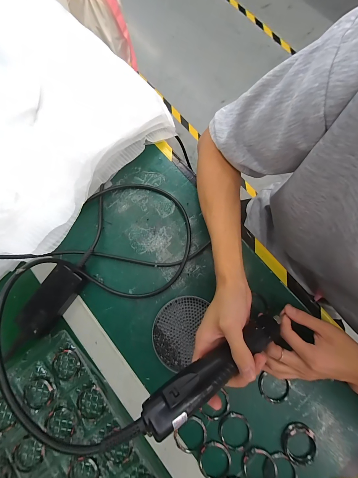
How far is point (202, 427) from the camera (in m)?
0.317
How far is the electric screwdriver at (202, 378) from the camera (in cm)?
25.7
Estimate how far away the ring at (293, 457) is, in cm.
31.0
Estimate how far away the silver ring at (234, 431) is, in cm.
31.7
